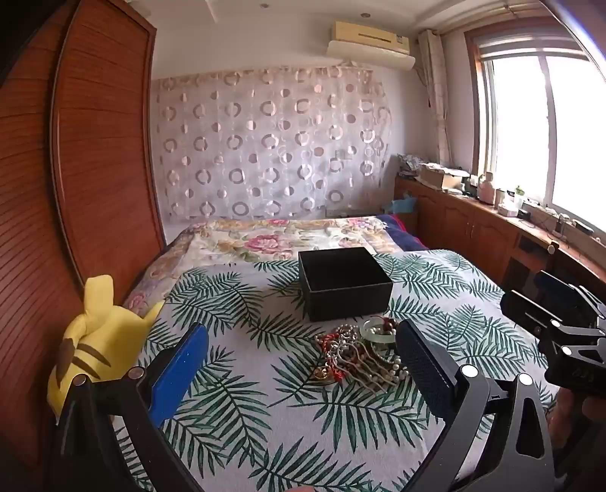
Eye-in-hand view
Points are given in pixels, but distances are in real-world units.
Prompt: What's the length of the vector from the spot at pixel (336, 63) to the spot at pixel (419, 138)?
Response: 3.8 feet

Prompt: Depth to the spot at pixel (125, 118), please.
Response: 2.4 feet

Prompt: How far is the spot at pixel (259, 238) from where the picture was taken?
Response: 4.4 feet

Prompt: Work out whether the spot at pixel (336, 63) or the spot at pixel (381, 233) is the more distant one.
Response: the spot at pixel (336, 63)

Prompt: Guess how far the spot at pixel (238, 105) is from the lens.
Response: 5.6 feet

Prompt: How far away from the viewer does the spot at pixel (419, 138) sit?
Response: 6.6 feet

